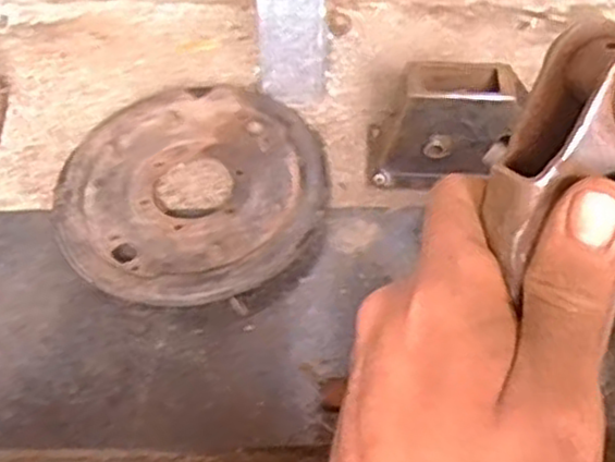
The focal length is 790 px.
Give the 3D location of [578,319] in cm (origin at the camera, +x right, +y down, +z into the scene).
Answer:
(7.1, 2.3, 20.2)

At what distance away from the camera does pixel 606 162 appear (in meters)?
0.214

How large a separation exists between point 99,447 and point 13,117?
1.438ft

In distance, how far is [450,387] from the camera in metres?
0.201

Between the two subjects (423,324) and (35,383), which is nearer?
(423,324)

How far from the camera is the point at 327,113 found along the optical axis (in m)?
0.979

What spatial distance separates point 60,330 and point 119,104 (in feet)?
1.023

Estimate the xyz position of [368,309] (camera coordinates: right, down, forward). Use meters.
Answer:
(0.018, 0.024, 0.235)

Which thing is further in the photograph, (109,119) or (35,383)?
(109,119)

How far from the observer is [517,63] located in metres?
1.045

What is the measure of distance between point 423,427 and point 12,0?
3.412 ft

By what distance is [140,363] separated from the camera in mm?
786

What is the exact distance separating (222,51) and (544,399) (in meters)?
0.914

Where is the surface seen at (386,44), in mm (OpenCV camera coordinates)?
(107, -252, 1062)

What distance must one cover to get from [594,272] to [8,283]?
29.08 inches

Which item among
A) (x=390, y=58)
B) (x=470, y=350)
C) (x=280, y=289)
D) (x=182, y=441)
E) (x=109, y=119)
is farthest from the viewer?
(x=390, y=58)

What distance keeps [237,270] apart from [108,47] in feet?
1.338

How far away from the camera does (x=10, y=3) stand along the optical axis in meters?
1.078

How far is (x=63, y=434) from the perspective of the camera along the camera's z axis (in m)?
0.745

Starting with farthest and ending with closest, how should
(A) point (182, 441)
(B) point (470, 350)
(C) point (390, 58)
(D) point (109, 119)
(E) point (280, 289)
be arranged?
(C) point (390, 58), (D) point (109, 119), (E) point (280, 289), (A) point (182, 441), (B) point (470, 350)

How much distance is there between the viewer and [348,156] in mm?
942

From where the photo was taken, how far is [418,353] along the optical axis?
21.1 cm

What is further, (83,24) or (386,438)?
(83,24)
